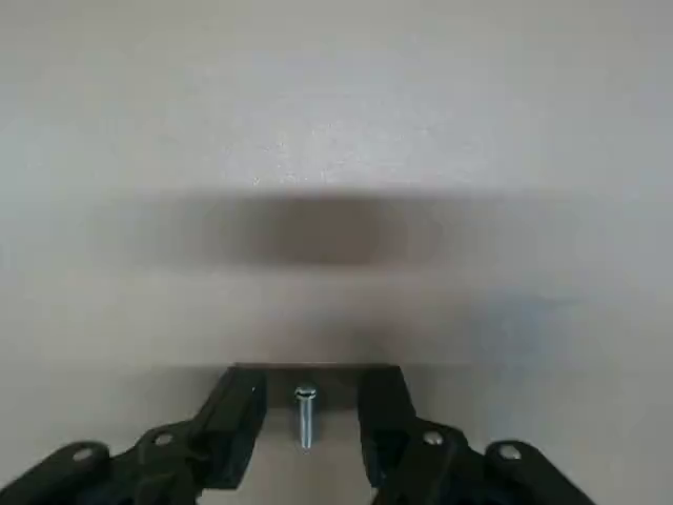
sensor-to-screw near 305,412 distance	6.4 inches
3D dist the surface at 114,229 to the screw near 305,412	4.1 inches
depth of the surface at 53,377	6.5 inches
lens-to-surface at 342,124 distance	5.8 inches
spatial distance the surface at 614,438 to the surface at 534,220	3.9 inches
